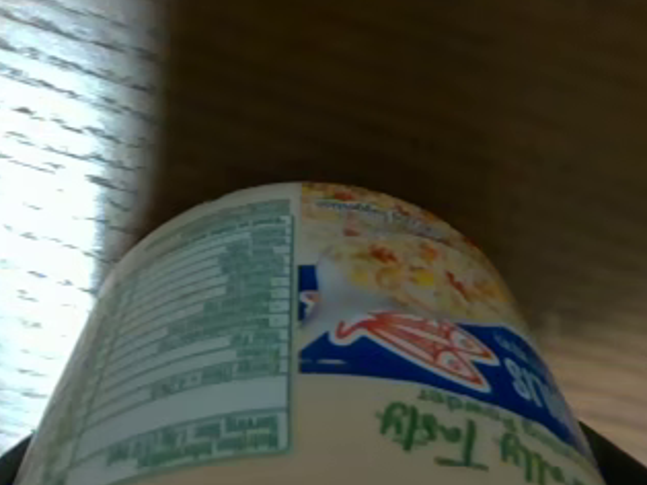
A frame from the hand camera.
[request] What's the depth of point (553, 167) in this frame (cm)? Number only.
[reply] 9.5
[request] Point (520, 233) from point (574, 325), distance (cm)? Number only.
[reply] 2.1
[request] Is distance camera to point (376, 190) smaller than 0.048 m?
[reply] no
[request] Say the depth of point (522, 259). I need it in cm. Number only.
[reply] 10.3
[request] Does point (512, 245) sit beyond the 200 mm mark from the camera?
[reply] no
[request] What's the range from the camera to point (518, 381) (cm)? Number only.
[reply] 6.7
